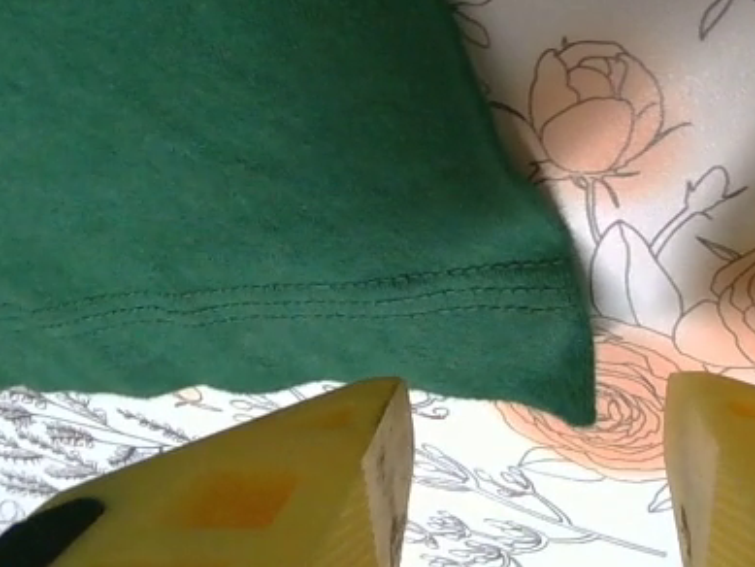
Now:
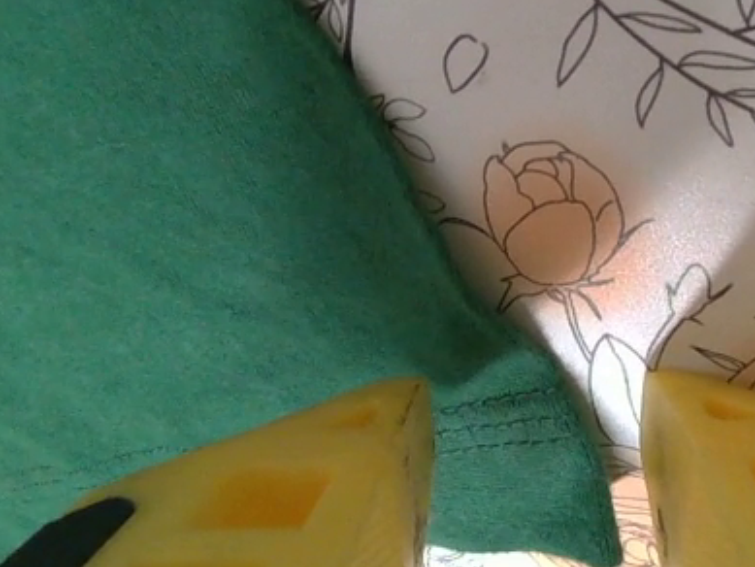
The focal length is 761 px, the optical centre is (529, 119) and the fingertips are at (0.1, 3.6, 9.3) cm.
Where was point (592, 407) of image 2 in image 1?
[589, 282]
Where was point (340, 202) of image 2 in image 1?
[386, 72]
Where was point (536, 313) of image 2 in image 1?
[557, 195]
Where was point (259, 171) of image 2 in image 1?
[303, 32]
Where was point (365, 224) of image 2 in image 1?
[409, 95]
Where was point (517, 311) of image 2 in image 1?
[541, 191]
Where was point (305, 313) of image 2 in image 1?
[325, 173]
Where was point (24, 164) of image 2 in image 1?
out of view
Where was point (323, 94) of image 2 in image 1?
out of view
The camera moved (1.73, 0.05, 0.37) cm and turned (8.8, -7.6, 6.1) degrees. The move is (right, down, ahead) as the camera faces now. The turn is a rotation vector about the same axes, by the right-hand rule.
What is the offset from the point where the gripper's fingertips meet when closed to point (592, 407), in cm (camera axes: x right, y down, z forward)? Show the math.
Same point in image 1: (589, 282)
Lens distortion: small
Corrected for the turn = (589, 282) rotated by (-8.8, 7.6, -6.1) degrees = (722, 401)
Shift in x = 722 - 592 = 130 px
Pixels from centre = 722 - 529 = 193 px
Depth = (focal length · move right - pixels from centre · move ahead) / shift = (761 · 1.73 - 193 · 0.37) / 130 = (1316.53 - 71.41) / 130 = 1245.12 / 130 = 9.6 cm
Right of the camera = (x - centre x) · depth / focal length = (592 - 529) · 9.6 / 761 = 0.8 cm
Down from the camera = (y - centre y) · depth / focal length = (407 - 119) · 9.6 / 761 = 3.6 cm
Offset = (right, down, depth) - fingertips = (0.8, 3.6, 9.6) - (0.1, 3.6, 9.3) = (0.7, 0.0, 0.3) cm
Would the fingertips close on that exact spot? yes
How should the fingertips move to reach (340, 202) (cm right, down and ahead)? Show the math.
Same point in image 1: (386, 72)
Lens distortion: small
Corrected for the turn = (386, 72) rotated by (-8.8, 7.6, -6.1) degrees = (490, 199)
Shift in x = 490 - 340 = 150 px
Pixels from centre = 490 - 529 = -39 px
Depth = (focal length · move right - pixels from centre · move ahead) / shift = (761 · 1.73 - (-39) · 0.37) / 150 = (1316.53 - (-14.43)) / 150 = 1330.96 / 150 = 8.9 cm
Right of the camera = (x - centre x) · depth / focal length = (340 - 529) · 8.9 / 761 = -2.2 cm
Down from the camera = (y - centre y) · depth / focal length = (202 - 119) · 8.9 / 761 = 1.0 cm
Offset = (right, down, depth) - fingertips = (-2.2, 1.0, 8.9) - (0.1, 3.6, 9.3) = (-2.3, -2.6, -0.4) cm
Would the fingertips close on that exact spot? no
